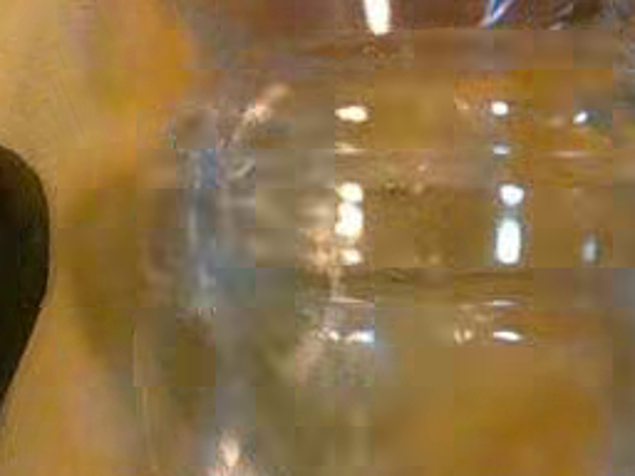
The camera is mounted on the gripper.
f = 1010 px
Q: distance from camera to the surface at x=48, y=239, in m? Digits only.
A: 0.111
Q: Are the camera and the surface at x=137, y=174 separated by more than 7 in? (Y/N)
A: N
